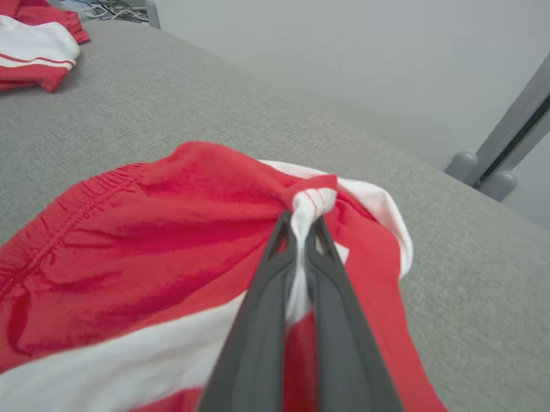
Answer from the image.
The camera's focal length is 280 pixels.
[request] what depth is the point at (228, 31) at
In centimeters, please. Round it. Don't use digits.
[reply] Seventy centimetres.
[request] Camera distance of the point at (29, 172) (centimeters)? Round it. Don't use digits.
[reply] Twenty-one centimetres.
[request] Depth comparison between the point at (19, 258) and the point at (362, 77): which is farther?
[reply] The point at (362, 77).
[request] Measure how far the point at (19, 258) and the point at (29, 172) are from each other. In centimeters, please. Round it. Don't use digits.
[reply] Ten centimetres.
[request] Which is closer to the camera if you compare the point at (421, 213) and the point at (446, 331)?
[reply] The point at (446, 331).
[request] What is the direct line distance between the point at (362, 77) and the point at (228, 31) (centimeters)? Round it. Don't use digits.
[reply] Thirty-eight centimetres.
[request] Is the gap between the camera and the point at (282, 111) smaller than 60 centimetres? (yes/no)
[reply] Yes.
